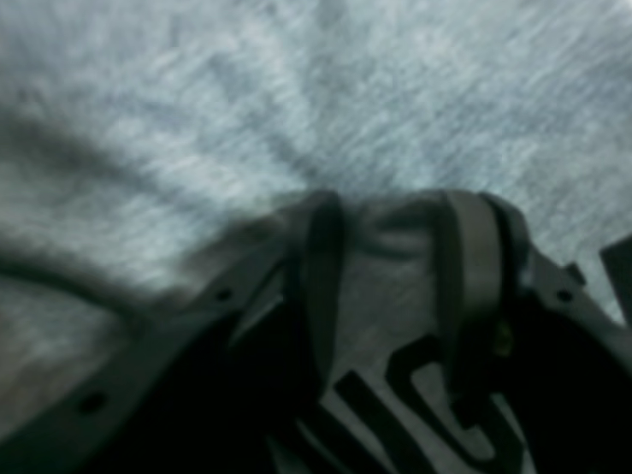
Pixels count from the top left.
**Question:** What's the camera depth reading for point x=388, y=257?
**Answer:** 4.4 inches

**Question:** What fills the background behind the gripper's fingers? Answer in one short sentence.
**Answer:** Grey, heathered fabric fills the background.

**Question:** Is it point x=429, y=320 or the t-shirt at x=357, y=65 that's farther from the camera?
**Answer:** The t-shirt at x=357, y=65

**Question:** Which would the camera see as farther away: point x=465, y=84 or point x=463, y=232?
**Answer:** Point x=465, y=84

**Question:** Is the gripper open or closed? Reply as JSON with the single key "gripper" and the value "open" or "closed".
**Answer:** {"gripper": "open"}

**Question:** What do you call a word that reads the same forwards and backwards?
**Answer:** A palindrome

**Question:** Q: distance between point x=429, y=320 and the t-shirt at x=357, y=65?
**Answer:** 2.9 inches

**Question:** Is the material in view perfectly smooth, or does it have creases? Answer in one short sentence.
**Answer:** It has some creases, most clearly on the left side.

